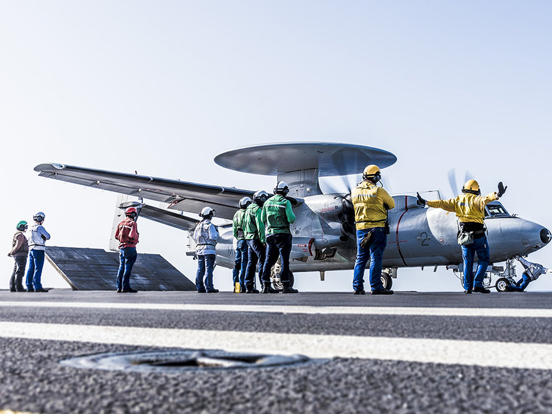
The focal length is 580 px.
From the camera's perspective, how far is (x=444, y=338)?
8.38ft

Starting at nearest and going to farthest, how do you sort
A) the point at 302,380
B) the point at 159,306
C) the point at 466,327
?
the point at 302,380 < the point at 466,327 < the point at 159,306

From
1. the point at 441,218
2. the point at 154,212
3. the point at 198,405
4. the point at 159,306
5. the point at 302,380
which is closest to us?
the point at 198,405

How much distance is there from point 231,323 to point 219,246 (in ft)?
47.7

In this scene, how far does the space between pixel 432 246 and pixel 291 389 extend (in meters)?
12.2

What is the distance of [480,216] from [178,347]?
298 inches

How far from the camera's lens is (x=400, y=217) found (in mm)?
13767

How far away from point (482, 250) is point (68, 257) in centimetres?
1487

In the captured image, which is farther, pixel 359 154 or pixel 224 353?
pixel 359 154

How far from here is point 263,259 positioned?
34.7ft

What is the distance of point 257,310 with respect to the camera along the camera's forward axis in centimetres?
450

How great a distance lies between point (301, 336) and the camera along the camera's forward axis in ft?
8.87

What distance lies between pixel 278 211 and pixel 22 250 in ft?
23.8

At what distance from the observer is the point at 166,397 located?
1413 mm

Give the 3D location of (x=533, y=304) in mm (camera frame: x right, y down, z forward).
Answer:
(2158, 816, 4884)

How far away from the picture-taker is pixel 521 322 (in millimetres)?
3200

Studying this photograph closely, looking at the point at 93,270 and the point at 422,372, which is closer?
the point at 422,372

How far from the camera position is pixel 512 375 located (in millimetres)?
1668

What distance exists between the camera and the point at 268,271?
32.5ft

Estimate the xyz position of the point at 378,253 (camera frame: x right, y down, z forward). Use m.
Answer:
(1.43, 0.65, 8.18)

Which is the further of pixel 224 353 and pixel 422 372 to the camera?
pixel 224 353

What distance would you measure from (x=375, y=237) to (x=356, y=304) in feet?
10.3

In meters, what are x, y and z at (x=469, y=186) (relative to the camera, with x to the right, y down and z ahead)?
(3.06, -0.32, 9.22)
